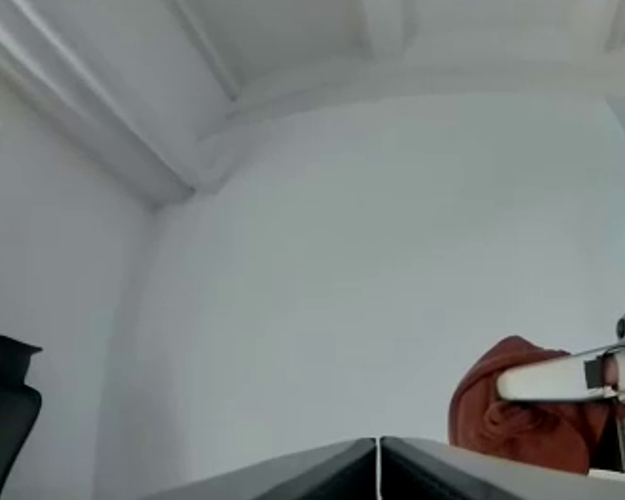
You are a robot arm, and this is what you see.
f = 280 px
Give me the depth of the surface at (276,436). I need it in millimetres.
It's 845 millimetres away.

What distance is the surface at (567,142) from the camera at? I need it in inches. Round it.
Estimated at 36 inches.

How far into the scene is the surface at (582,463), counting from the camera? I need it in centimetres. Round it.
It's 10 centimetres away.

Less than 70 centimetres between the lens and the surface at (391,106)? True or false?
False.

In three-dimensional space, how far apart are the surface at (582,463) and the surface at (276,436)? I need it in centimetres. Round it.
Best guess: 95 centimetres.

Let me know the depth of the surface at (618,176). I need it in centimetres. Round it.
Close to 75 centimetres.

